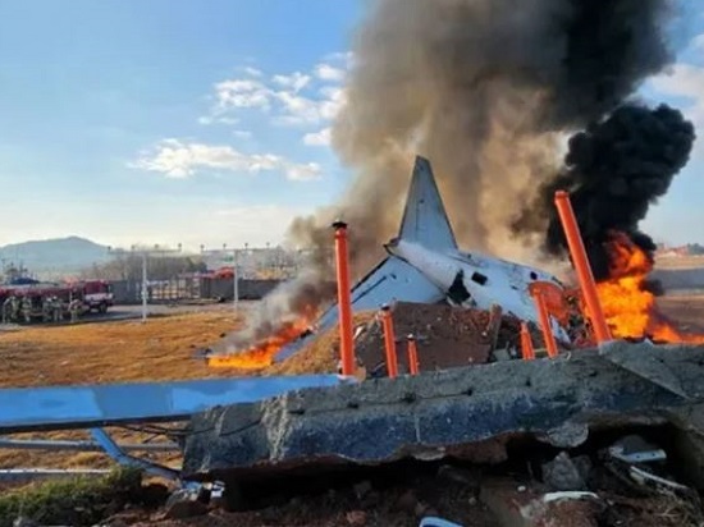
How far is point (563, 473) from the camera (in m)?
2.887
